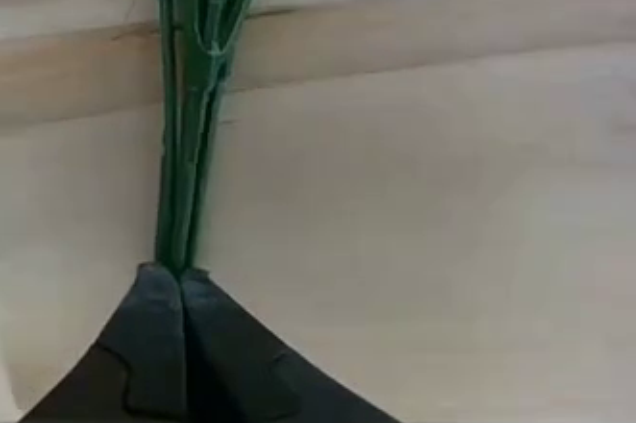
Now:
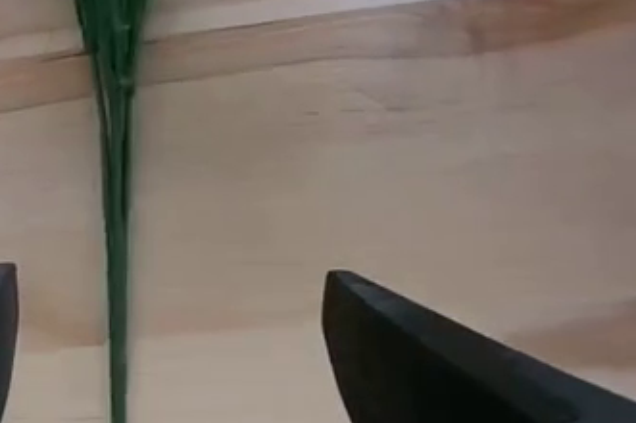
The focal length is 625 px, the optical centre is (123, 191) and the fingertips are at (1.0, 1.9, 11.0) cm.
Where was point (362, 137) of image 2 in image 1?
[610, 172]
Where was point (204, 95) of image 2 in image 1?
[363, 101]
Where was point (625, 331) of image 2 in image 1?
out of view
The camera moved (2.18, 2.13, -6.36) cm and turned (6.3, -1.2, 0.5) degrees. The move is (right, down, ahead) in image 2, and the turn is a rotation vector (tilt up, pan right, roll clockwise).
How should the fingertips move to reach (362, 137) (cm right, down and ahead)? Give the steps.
Same point in image 1: (610, 172)
Lens distortion: small
With the camera's turn undone = (610, 172) rotated by (-6.3, 1.2, -0.5) degrees = (633, 237)
Shift in x = 633 - 362 = 271 px
Pixels from centre = 633 - 123 = 510 px
Depth = (focal length × move right - pixels from centre × move ahead) / shift = (625 × 2.18 - 510 × (-6.36)) / 271 = (1362.5 - (-3243.6)) / 271 = 4606.1 / 271 = 17.0 cm
Right of the camera = (x - centre x) × depth / focal length = (362 - 123) × 17.0 / 625 = 6.5 cm
Down from the camera = (y - centre y) × depth / focal length = (137 - 191) × 17.0 / 625 = -1.5 cm
Offset = (right, down, depth) - fingertips = (6.5, -1.5, 17.0) - (1.0, 1.9, 11.0) = (5.5, -3.4, 6.0) cm
Between the fingers? no
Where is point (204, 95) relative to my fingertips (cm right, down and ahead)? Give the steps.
Same point in image 1: (363, 101)
Lens distortion: small
With the camera's turn undone = (363, 101) rotated by (-6.3, 1.2, -0.5) degrees = (375, 168)
Shift in x = 375 - 204 = 171 px
Pixels from centre = 375 - 123 = 252 px
Depth = (focal length × move right - pixels from centre × move ahead) / shift = (625 × 2.18 - 252 × (-6.36)) / 171 = (1362.5 - (-1602.72)) / 171 = 2965.22 / 171 = 17.3 cm
Right of the camera = (x - centre x) × depth / focal length = (204 - 123) × 17.3 / 625 = 2.2 cm
Down from the camera = (y - centre y) × depth / focal length = (95 - 191) × 17.3 / 625 = -2.7 cm
Offset = (right, down, depth) - fingertips = (2.2, -2.7, 17.3) - (1.0, 1.9, 11.0) = (1.2, -4.6, 6.3) cm
Between the fingers? no
